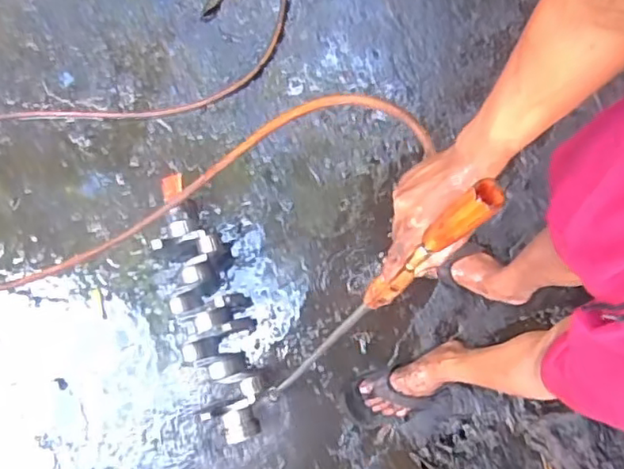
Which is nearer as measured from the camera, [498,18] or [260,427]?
[260,427]

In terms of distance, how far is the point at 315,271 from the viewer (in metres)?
1.377

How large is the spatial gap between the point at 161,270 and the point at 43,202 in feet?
1.068

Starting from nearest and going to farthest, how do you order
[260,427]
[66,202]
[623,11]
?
1. [623,11]
2. [260,427]
3. [66,202]

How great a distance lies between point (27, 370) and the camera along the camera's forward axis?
1.344m

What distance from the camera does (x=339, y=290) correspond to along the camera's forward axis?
4.521 feet

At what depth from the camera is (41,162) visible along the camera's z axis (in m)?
1.434

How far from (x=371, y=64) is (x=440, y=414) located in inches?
32.46

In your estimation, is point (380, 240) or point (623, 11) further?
point (380, 240)

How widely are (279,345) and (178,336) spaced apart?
0.223 m

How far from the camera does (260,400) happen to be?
123.2 cm

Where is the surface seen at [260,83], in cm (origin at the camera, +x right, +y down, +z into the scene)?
(-12.3, -35.9, 143.7)

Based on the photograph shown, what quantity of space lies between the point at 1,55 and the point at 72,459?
0.970m

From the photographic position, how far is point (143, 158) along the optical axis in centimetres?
142.4

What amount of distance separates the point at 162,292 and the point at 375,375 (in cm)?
51.1

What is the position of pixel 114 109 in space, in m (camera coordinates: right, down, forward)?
(-0.473, -0.298, 1.446)

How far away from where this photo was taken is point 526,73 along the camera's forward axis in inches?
18.85

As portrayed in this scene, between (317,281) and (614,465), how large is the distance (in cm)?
75.4

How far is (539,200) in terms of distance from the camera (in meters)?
1.357

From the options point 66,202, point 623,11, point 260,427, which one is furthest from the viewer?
point 66,202

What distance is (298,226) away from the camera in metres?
1.391

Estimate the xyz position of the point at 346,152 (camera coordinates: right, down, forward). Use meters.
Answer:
(0.080, -0.191, 1.407)
